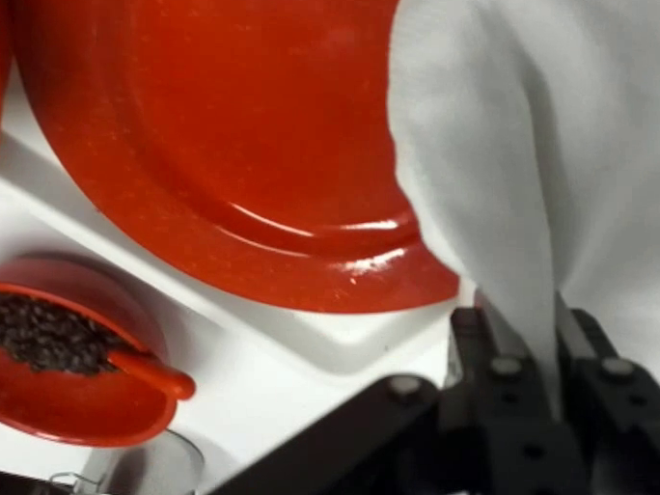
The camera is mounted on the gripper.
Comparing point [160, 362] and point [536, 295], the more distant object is point [160, 362].
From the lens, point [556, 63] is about 166 millimeters away.
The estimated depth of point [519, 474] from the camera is 90 millimeters.
